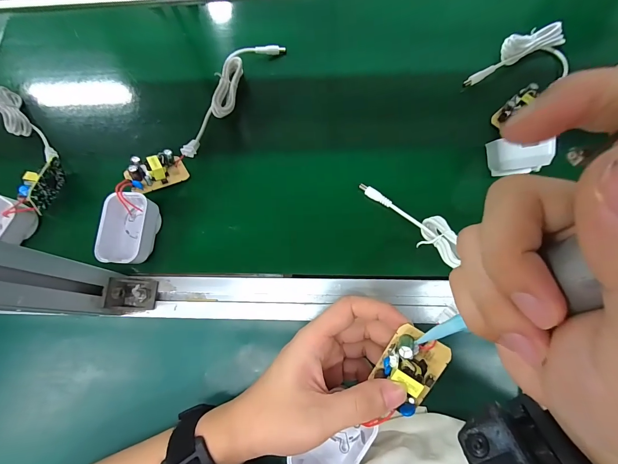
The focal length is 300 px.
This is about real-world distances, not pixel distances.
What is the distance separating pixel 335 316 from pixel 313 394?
5.2 centimetres

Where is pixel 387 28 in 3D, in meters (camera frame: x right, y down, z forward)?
(0.128, -0.331, 0.493)

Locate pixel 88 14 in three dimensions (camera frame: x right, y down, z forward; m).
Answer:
(-0.328, -0.323, 0.450)

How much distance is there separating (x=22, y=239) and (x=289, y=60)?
1.511 feet

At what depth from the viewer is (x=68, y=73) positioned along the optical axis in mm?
413

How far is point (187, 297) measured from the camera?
304 mm

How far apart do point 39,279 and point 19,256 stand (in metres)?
0.028

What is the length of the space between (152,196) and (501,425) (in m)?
0.346

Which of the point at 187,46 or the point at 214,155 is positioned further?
the point at 187,46

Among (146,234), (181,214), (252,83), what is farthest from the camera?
(252,83)

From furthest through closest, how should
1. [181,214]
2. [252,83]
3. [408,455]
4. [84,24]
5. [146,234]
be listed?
[84,24] → [252,83] → [181,214] → [146,234] → [408,455]

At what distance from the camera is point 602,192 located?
0.217 ft

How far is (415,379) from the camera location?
0.644ft

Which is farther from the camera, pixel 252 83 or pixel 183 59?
pixel 183 59

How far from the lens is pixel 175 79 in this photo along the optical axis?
49.9 centimetres

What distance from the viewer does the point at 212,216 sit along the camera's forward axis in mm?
355

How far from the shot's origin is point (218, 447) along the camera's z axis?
0.206m

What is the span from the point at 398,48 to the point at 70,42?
49.5cm

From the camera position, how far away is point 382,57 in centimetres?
51.3

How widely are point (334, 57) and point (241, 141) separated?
0.889 ft

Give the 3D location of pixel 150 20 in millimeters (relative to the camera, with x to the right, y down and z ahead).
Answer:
(-239, -317, 455)

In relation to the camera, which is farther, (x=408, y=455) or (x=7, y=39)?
(x=7, y=39)

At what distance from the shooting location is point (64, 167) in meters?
0.363
